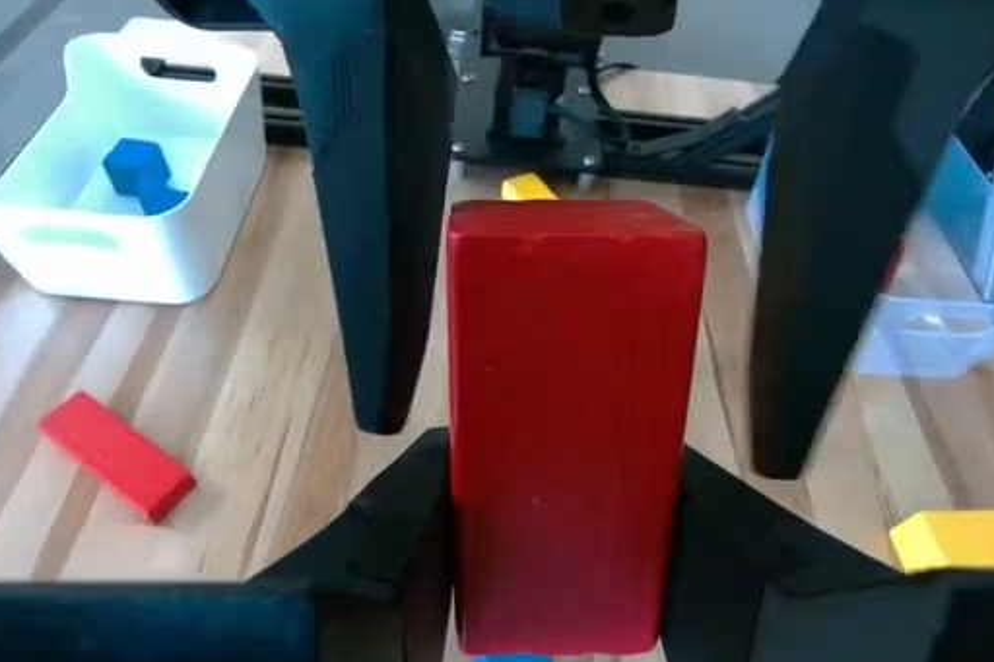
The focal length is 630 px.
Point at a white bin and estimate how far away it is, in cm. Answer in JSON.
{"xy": [78, 239], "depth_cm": 36.6}
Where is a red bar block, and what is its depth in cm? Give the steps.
Position in the image: (573, 272)
Edges: (453, 428), (682, 428)
Size in the image = 682 - 453 = 229 px
Physical size ~ 2.8 cm
Depth = focal length * physical size / size in the image = 630 * 2.8 / 229 = 7.7 cm
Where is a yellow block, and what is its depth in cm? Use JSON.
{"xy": [944, 538], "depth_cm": 32.5}
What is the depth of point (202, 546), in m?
0.32
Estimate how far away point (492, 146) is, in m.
0.51
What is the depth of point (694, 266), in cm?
7.2
